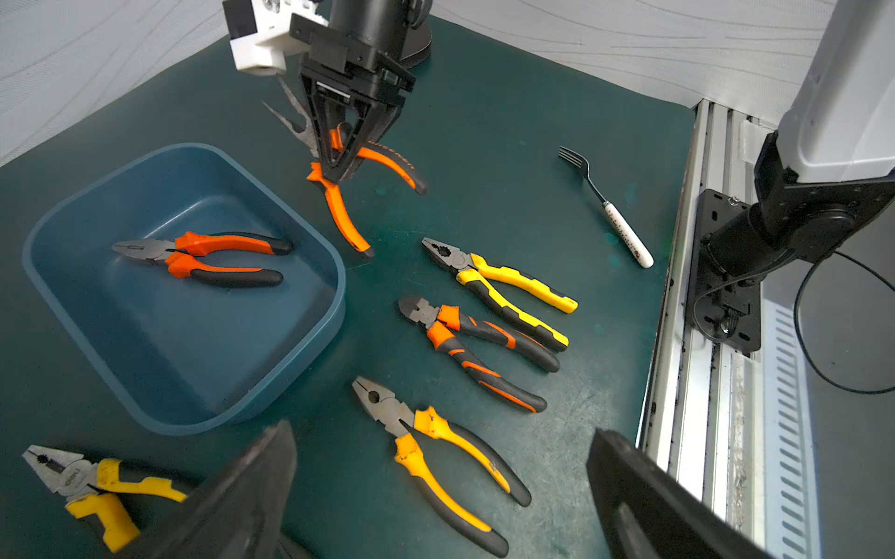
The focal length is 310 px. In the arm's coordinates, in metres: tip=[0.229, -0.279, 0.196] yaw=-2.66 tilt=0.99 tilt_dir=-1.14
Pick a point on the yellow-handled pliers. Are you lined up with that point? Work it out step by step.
Yellow-handled pliers: at (387, 410)
Spot straight below the gripper: (425, 457)
Offset right in the picture ≈ -0.033 m
Offset up in the picture ≈ 0.032 m
Picture right, in the arm's axes = (cos(yaw), sin(yaw)) = (cos(-2.66), sin(-2.66)) = (-0.886, -0.463)
Picture up, in the arm's axes = (-sin(yaw), cos(yaw)) = (0.463, -0.886)
Move = offset right · picture right + offset up · picture up = -0.033 · (-0.886, -0.463) + 0.032 · (0.463, -0.886) = (0.044, -0.013) m
Goal = tip + move = (0.229, -0.279) + (0.044, -0.013) = (0.273, -0.292) m
Length of the move = √(0.044² + (-0.013)²) = 0.046 m
Lined up (within 0.02 m)? 0.046 ≥ 0.02, so no
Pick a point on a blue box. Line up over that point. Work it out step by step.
Blue box: at (197, 352)
Spot straight below the gripper: (425, 457)
Offset right in the picture ≈ -0.203 m
Offset up in the picture ≈ 0.076 m
Picture right, in the arm's axes = (cos(yaw), sin(yaw)) = (cos(-2.66), sin(-2.66)) = (-0.886, -0.463)
Picture up, in the arm's axes = (-sin(yaw), cos(yaw)) = (0.463, -0.886)
Move = offset right · picture right + offset up · picture up = -0.203 · (-0.886, -0.463) + 0.076 · (0.463, -0.886) = (0.215, 0.027) m
Goal = tip + move = (0.229, -0.279) + (0.215, 0.027) = (0.444, -0.252) m
Length of the move = √(0.215² + 0.027²) = 0.217 m
Lined up before moving (within 0.02 m)? 0.217 ≥ 0.02, so no
